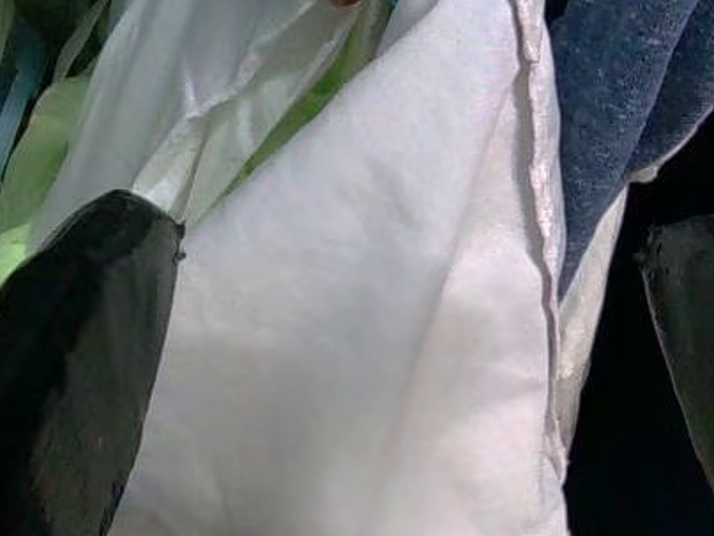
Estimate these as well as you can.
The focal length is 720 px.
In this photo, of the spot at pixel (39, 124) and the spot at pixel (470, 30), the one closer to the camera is the spot at pixel (470, 30).
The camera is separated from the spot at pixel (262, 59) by 18cm.
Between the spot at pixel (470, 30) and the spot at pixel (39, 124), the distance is 33cm.
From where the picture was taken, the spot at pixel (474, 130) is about 13cm away.
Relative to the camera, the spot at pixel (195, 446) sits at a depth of 16cm.
